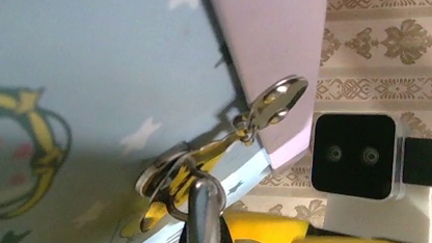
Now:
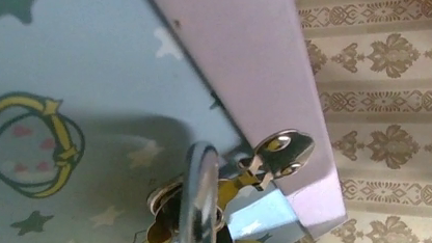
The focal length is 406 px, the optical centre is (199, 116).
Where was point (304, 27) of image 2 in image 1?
hidden
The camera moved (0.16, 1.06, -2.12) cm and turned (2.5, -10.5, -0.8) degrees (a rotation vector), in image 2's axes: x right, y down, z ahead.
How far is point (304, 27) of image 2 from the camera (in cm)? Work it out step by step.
Match in image 1: hidden, so can't triangulate
Depth ≈ 68.0 cm
